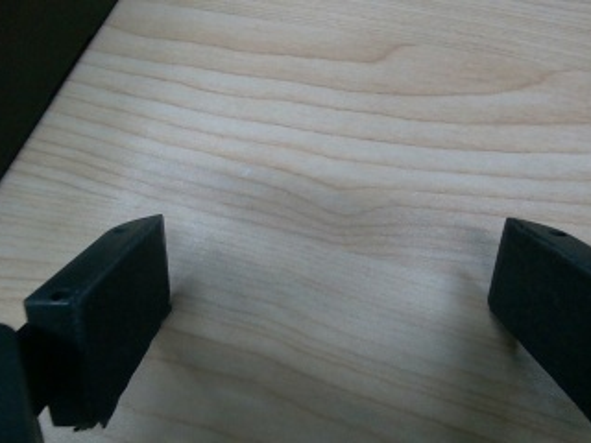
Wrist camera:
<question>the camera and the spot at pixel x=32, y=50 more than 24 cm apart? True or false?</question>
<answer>False</answer>
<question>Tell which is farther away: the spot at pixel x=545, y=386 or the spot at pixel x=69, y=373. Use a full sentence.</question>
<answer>Of the spot at pixel x=545, y=386 and the spot at pixel x=69, y=373, the one with the larger depth is the spot at pixel x=545, y=386.</answer>
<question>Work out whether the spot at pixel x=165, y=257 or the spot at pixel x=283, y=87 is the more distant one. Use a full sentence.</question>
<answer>As for the spot at pixel x=165, y=257 and the spot at pixel x=283, y=87, the farther away is the spot at pixel x=283, y=87.</answer>
